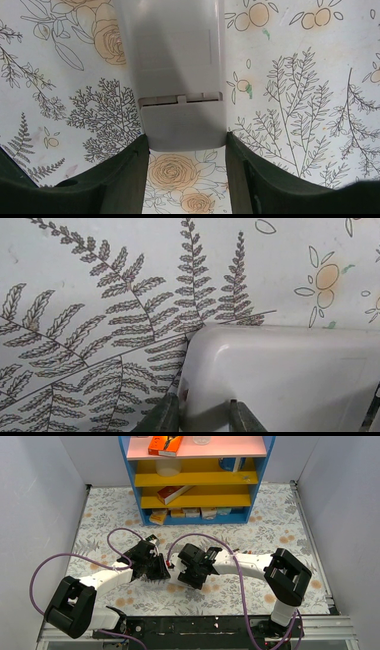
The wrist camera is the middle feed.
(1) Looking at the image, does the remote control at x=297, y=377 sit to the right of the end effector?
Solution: yes
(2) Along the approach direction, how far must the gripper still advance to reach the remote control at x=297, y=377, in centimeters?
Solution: 1.5 cm
